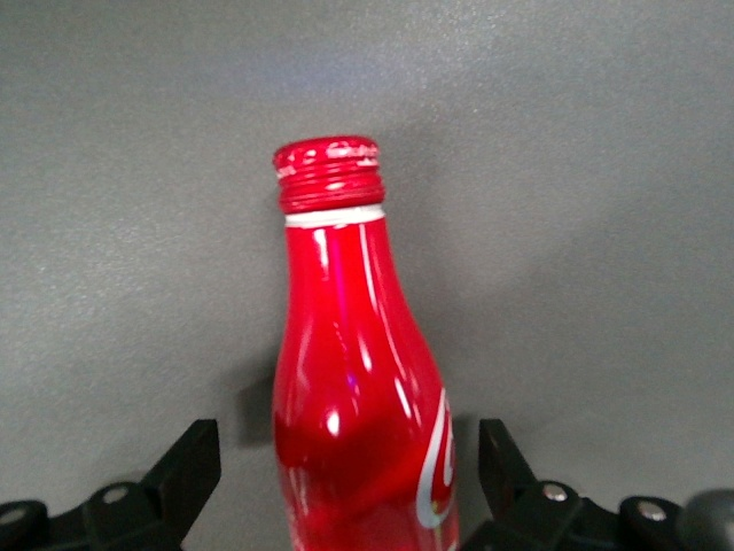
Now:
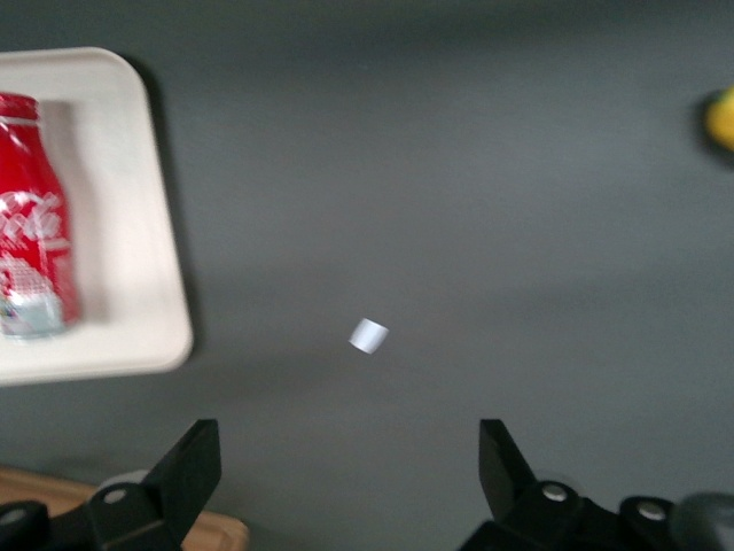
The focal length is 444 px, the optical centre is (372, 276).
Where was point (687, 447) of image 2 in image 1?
out of view
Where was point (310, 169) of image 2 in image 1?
[82, 184]
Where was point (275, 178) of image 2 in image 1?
[10, 244]
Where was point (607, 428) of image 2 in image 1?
out of view
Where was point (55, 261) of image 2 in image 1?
out of view
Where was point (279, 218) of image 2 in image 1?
[70, 338]
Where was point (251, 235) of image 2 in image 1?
[25, 408]
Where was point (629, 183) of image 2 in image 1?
out of view
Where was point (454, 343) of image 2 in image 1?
[630, 447]
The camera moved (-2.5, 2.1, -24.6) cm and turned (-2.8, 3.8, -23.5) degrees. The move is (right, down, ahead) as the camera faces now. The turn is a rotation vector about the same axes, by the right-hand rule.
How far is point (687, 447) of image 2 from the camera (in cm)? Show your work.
Match in image 1: out of view, so can't triangulate
Estimated depth ≈ 44.0 cm
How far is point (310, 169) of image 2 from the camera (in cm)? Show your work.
Match in image 1: (82, 184)
Lens distortion: small
Without the rotation = (82, 184) rotated by (2.8, -3.8, 23.5) degrees = (103, 36)
Shift in x = 103 - 310 = -207 px
Pixels from centre = 103 - 372 = -269 px
Depth = (focal length × move right - pixels from centre × move ahead) / shift = (444 × (-2.5) - (-269) × (-24.6)) / (-207) = (-1110 - 6617.4) / (-207) = -7727.4 / (-207) = 37.3 cm
